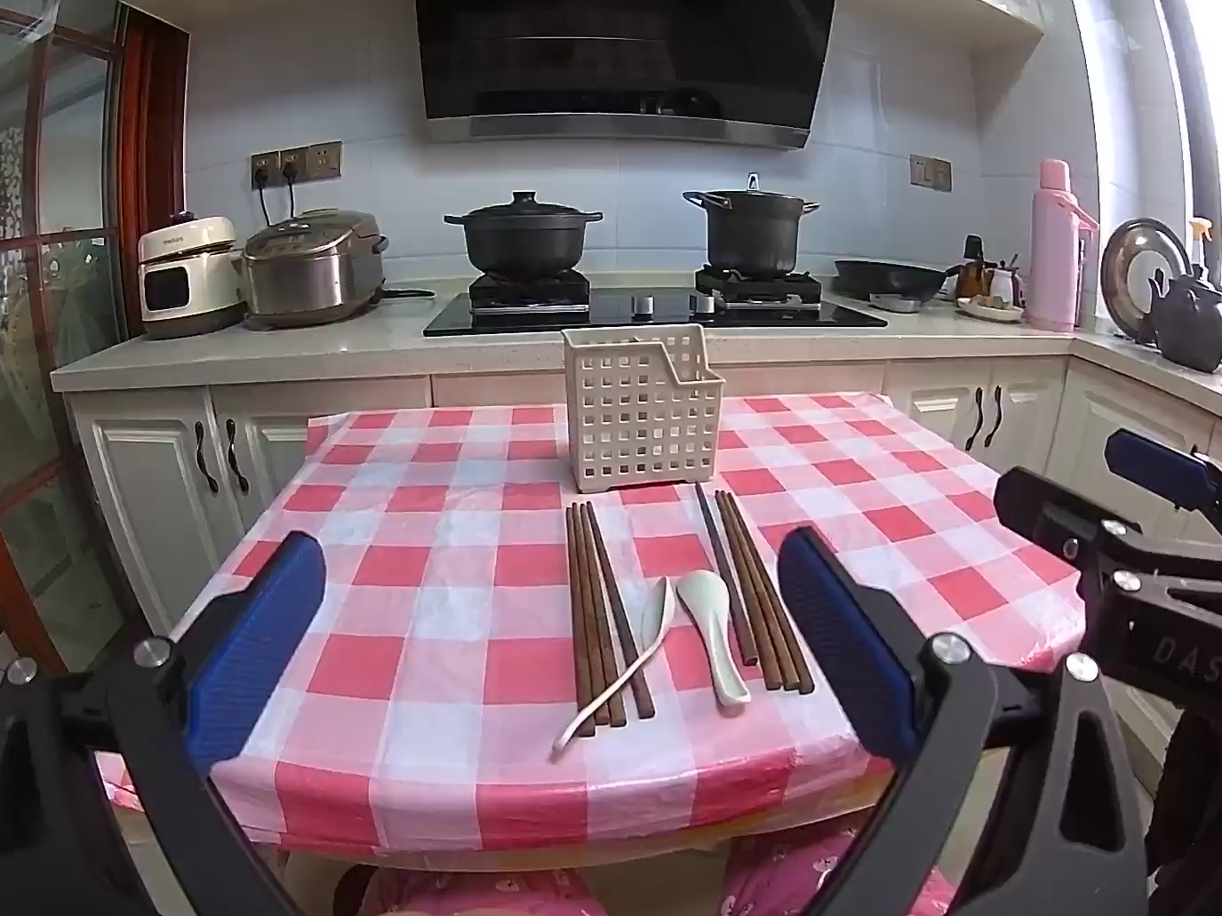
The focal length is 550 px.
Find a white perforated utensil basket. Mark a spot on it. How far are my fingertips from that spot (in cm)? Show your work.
Where the fingertips would meet: pixel (552, 526), depth ≈ 13.1 cm
White perforated utensil basket: pixel (641, 388), depth ≈ 50.0 cm
Ahead = object depth − fingertip depth = 50.0 − 13.1 = 36.9 cm
Right of the fingertips ≈ 8.1 cm
Down from the fingertips ≈ -2.9 cm
Straight-line distance = √(ahead² + right² + down²) = √(36.9² + 8.1² + (-2.9)²) = 37.9 cm
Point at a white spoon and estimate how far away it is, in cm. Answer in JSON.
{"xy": [699, 589], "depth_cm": 35.8}
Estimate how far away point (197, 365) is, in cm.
74.2
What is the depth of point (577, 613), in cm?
35.0
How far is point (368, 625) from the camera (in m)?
0.342
